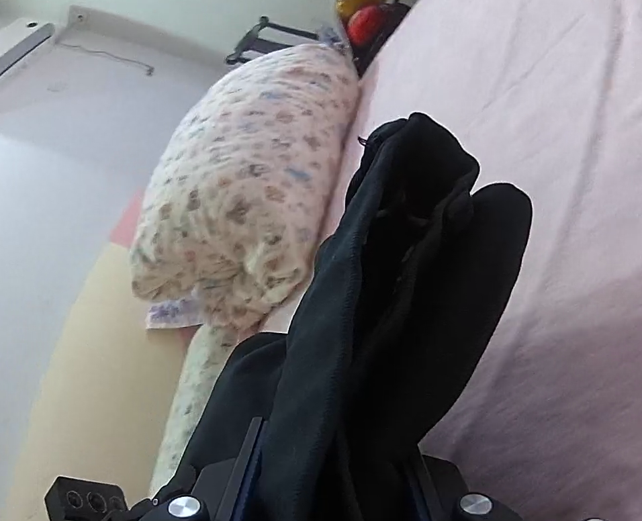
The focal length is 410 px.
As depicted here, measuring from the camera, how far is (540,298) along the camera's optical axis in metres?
0.20

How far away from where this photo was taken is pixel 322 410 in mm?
82

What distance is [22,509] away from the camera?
85.0 centimetres

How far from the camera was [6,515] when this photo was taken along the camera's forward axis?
0.82 meters

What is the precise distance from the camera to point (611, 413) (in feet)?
0.43

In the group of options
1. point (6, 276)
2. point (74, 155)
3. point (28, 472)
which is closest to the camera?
point (28, 472)

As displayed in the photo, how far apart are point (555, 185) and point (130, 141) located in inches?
80.34

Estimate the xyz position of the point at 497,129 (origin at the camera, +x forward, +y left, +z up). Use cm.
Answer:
(31.9, -14.8, 11.6)

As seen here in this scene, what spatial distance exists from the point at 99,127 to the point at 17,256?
822 mm

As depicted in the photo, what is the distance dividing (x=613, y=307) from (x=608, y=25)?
0.21 meters

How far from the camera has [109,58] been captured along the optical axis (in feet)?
6.99

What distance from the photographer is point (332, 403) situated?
0.271 feet

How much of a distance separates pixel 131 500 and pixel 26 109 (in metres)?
1.99

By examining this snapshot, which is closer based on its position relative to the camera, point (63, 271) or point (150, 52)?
point (63, 271)

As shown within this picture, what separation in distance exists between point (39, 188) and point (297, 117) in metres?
1.40

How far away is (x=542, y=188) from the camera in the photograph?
23.6 centimetres

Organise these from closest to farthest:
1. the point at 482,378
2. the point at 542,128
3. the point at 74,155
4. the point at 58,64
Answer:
1. the point at 482,378
2. the point at 542,128
3. the point at 74,155
4. the point at 58,64

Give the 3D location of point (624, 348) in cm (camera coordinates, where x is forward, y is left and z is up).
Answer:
(14.0, -13.0, -3.3)

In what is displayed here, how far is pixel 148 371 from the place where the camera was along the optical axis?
122.3 centimetres

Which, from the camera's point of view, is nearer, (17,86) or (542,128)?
(542,128)

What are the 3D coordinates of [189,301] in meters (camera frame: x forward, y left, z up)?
(1.266, 0.418, -0.123)

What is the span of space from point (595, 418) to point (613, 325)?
4.2 cm
